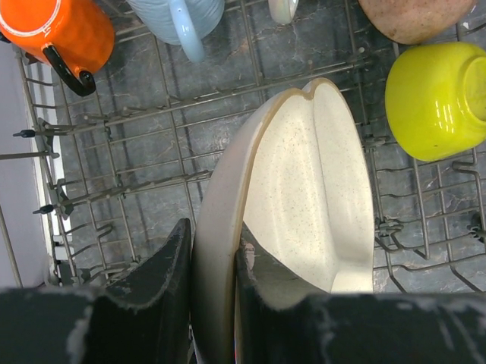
Does the orange mug near (53,31) appear deeper in the image than the spot at pixel (81,266)? True or false?
False
How far is it from the cream three-section plate near (308,190) over to the spot at pixel (242,237)?
3.0 inches
What's the camera depth reading for the cream three-section plate near (308,190)?
6.9 inches
What depth would a depth sensor at the camera report for the spot at pixel (270,157)?
6.4 inches
What depth does the camera see the spot at pixel (169,223) at?
17.5 inches
The spot at pixel (144,55) or the spot at pixel (242,237), farther from camera?
The spot at pixel (144,55)
dist the spot at pixel (144,55) to the orange mug near (53,31)?
5.3 inches
